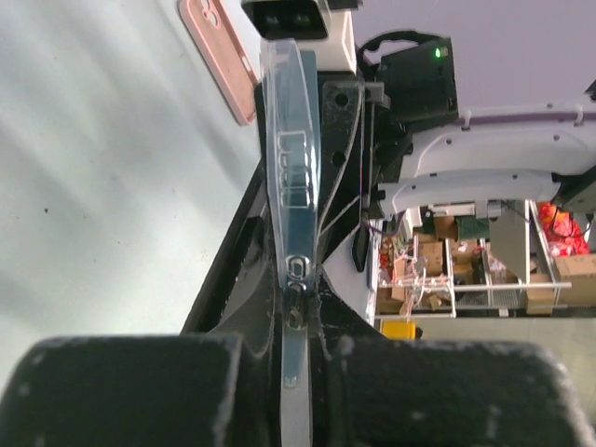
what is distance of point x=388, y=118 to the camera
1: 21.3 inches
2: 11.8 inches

2

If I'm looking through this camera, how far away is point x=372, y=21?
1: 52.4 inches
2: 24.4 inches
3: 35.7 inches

2

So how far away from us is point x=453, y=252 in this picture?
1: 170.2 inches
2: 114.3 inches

1

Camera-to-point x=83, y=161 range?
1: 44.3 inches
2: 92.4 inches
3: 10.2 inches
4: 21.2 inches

3

